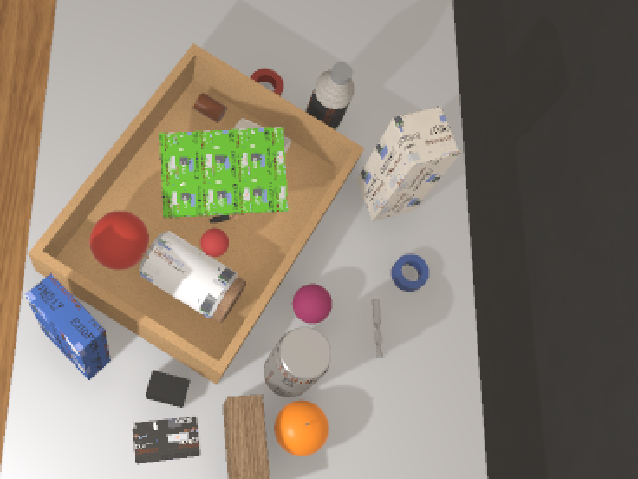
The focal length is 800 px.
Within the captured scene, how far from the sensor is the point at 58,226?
1.06m

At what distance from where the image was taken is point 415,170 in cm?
108.2

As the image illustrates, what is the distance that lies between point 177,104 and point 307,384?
0.49 m

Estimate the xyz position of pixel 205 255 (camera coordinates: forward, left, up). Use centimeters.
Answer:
(109.6, 15.7, -2.3)

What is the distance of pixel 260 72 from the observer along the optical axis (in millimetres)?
1270

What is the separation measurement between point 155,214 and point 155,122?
141 mm

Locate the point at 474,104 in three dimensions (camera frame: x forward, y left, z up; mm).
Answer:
(1639, -311, 270)

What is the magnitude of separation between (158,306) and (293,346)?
0.23 m

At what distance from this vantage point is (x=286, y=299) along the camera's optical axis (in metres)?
1.17

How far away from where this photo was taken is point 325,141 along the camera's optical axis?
1.21 metres

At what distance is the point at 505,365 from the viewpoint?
1408 mm

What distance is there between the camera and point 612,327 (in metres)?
1.09

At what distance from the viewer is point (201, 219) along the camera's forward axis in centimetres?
117.9

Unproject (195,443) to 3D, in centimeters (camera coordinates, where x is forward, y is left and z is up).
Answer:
(106.7, 16.8, -27.5)

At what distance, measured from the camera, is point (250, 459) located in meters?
1.01

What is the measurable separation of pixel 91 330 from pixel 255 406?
0.796 ft
